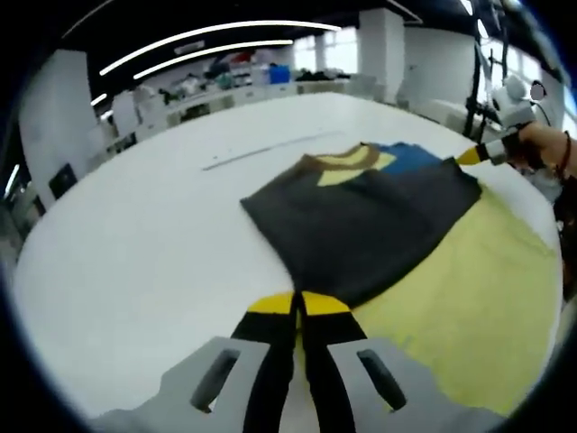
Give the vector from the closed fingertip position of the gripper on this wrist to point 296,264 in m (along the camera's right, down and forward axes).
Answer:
(0.002, -0.011, 0.019)

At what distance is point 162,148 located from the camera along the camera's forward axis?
470 millimetres

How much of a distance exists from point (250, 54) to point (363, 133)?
6.419 m

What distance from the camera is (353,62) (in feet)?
12.305

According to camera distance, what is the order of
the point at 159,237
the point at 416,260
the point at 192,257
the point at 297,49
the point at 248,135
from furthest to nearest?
the point at 297,49, the point at 248,135, the point at 159,237, the point at 192,257, the point at 416,260

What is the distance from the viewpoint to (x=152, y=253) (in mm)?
166

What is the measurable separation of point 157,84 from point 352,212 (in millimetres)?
6528

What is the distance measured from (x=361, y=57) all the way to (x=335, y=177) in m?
4.655

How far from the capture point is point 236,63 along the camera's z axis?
4365 millimetres

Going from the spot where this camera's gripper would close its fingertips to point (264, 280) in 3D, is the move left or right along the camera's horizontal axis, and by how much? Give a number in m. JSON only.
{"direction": "left", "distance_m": 0.022}

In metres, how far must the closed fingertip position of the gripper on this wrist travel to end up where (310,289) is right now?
0.013

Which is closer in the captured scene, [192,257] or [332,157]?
[192,257]

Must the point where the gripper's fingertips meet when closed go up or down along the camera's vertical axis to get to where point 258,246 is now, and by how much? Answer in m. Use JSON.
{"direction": "up", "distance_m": 0.020}

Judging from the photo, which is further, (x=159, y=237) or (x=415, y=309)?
(x=159, y=237)

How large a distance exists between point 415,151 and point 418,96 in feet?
14.957

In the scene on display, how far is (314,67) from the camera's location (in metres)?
4.652

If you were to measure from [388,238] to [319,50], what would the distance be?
257.90 inches

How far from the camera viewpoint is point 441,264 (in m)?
0.130

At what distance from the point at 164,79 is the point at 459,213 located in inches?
261.24

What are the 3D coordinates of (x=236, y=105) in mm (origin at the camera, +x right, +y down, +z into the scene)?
(-642, -1162, 1759)

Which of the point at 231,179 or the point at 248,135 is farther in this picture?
the point at 248,135

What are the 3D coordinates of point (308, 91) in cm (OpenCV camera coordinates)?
(17.6, -171.8, 232.0)

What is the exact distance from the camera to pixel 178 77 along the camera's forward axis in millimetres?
3803

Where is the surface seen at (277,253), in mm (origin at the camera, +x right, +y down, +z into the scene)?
(-16, 33, 157)

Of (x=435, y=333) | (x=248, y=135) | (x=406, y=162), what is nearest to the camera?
(x=435, y=333)

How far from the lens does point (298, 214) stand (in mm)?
188

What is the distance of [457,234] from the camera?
0.149 metres
